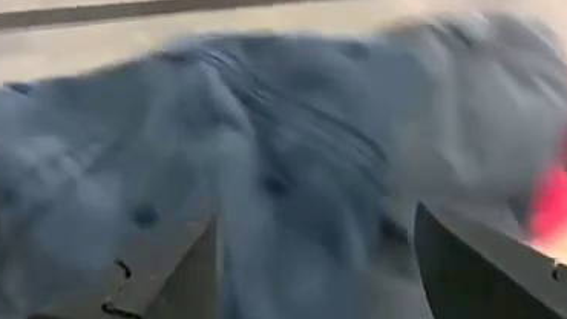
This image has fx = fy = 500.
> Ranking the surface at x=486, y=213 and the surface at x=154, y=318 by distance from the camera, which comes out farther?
The surface at x=486, y=213.
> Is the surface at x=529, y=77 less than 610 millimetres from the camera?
Yes.
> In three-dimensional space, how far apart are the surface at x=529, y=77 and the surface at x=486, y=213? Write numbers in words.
Seventy-five millimetres.
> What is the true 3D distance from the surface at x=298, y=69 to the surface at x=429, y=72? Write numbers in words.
Sixty-five millimetres.
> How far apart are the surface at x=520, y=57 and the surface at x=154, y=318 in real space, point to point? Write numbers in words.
Two hundred forty-nine millimetres.
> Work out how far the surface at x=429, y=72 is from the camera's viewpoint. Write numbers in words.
Two hundred thirty-seven millimetres.
